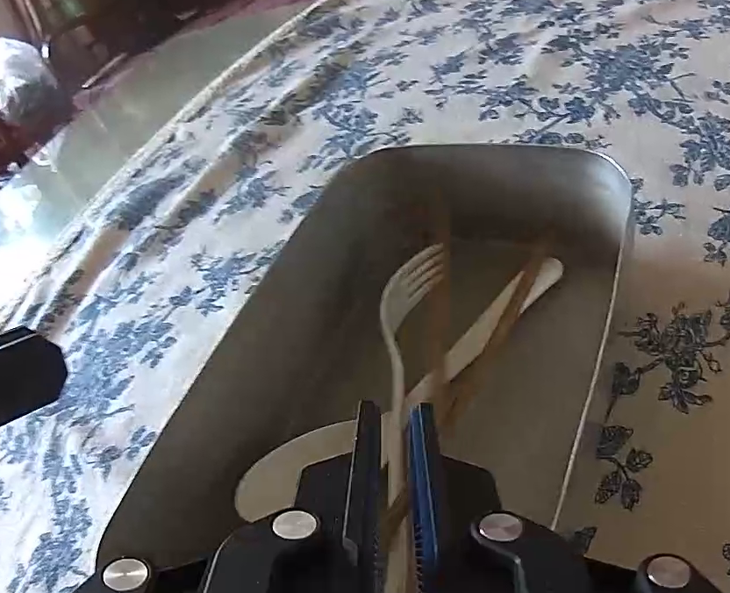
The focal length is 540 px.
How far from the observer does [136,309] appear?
1.017ft

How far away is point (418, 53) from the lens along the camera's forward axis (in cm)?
42.3

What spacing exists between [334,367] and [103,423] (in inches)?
5.21

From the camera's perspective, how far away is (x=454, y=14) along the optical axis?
47.0cm

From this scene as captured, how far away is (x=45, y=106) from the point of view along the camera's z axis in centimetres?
148.3

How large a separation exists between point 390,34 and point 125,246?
31.6 cm

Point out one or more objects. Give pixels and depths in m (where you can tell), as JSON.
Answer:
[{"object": "metal tray", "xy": [597, 310]}, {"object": "white plastic fork", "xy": [408, 302], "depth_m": 0.225}]

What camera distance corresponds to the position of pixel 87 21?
1.455 meters

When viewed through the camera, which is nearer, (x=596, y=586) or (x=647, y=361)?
(x=596, y=586)

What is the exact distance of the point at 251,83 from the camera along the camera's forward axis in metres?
0.511

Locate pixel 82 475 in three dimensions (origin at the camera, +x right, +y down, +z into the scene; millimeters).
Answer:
(-139, 88, 230)

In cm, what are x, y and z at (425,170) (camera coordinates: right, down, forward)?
(2.5, -5.3, 22.5)

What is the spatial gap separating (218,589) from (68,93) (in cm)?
182.2

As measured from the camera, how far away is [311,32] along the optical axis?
1.827 ft

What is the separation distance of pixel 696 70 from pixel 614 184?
0.203 metres

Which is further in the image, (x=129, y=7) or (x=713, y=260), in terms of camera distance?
(x=129, y=7)

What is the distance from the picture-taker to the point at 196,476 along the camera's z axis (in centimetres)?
17.0
